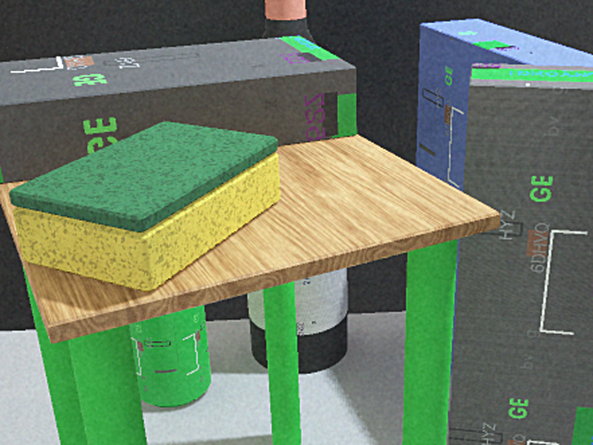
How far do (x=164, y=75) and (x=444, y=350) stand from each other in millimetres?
194

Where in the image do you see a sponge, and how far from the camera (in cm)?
[147,203], 26.9 cm

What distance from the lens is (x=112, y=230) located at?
267 millimetres

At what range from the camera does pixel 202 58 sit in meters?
0.43

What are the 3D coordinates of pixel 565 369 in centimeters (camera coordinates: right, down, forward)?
(16.4, 8.9, 46.6)

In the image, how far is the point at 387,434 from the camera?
59.7cm

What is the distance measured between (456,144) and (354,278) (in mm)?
585

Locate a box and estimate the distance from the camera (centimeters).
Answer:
[157,88], 37.9 centimeters

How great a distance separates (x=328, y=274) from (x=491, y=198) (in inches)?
9.24

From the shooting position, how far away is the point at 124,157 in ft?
1.02

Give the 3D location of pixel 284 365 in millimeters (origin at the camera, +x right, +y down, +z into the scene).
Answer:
(-8, 101, 553)

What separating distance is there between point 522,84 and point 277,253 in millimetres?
188

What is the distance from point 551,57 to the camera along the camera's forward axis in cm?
49.7

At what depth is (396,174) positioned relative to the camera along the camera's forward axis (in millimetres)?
368

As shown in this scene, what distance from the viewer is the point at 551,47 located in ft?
1.71

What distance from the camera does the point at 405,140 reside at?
42.08 inches

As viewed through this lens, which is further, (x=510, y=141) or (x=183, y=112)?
(x=510, y=141)

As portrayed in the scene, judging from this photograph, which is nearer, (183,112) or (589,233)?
(183,112)
